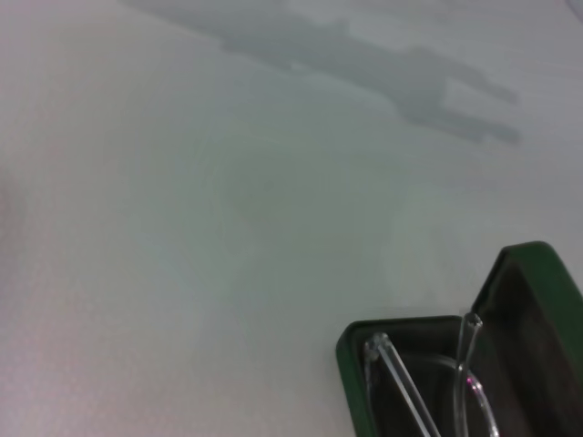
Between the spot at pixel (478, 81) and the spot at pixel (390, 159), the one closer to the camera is the spot at pixel (390, 159).
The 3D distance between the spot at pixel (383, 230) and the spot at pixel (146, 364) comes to 14.1 cm.
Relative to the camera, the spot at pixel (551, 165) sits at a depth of 37.4 cm.
